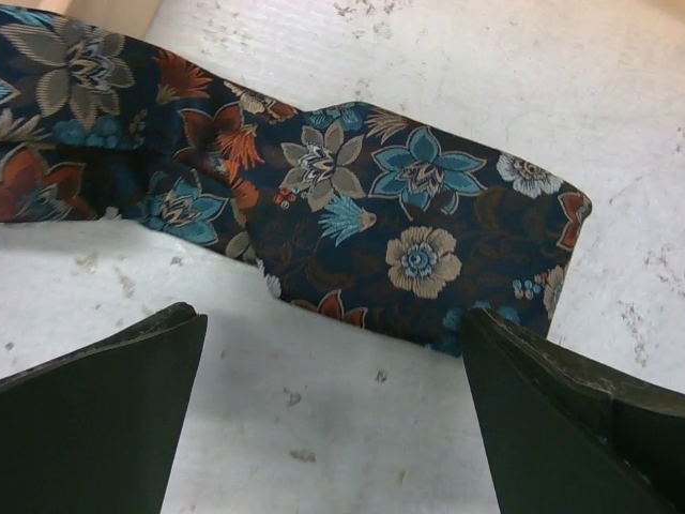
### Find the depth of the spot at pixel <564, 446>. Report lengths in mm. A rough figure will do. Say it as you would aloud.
Eighty-four millimetres.

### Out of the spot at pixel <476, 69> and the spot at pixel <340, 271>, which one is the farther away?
The spot at pixel <476, 69>.

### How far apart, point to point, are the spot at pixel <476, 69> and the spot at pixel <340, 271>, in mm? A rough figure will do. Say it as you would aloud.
One hundred thirteen millimetres.

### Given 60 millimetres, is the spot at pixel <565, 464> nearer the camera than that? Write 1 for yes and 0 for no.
0

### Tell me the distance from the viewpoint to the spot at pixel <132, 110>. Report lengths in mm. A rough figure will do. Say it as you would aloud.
One hundred forty-three millimetres.

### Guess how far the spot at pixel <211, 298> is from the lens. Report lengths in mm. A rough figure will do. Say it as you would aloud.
One hundred eighty-three millimetres.

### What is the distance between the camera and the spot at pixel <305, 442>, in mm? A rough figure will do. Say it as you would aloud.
One hundred eighty-seven millimetres.

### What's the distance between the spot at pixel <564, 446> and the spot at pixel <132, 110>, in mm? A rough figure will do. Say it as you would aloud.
One hundred forty-five millimetres.

